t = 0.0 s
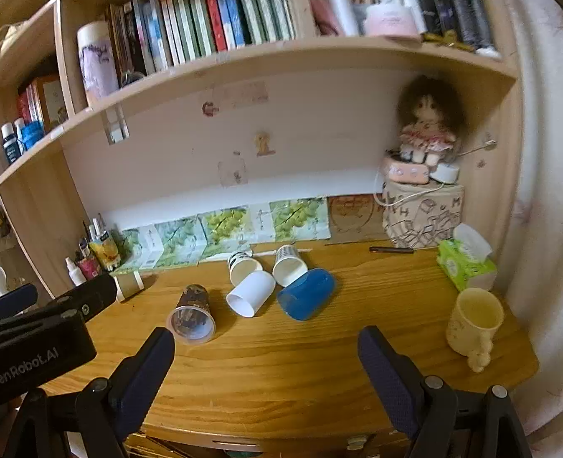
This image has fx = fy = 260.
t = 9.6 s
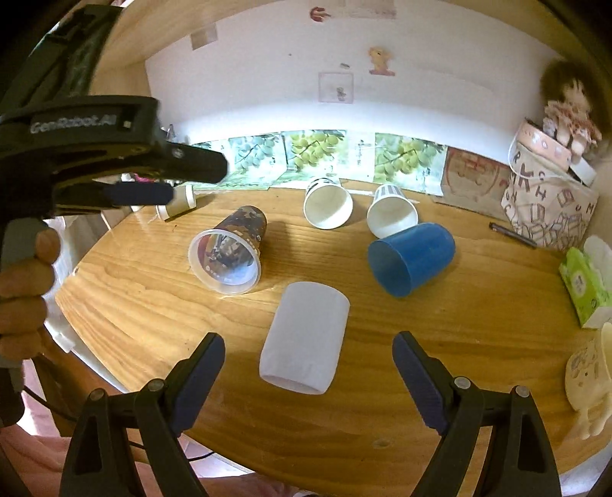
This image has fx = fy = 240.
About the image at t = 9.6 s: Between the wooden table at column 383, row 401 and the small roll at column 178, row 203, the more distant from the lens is the small roll.
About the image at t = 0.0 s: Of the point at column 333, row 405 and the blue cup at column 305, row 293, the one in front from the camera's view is the point at column 333, row 405.
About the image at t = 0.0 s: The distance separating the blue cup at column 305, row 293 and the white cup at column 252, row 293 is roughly 10.3 centimeters.
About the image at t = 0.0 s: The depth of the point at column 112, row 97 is 28.9 centimeters.
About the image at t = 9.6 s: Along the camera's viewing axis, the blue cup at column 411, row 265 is 22.2 centimeters out.
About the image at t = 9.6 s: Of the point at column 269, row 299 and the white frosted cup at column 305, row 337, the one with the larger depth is the point at column 269, row 299.
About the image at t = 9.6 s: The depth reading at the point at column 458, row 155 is 37.7 centimeters.
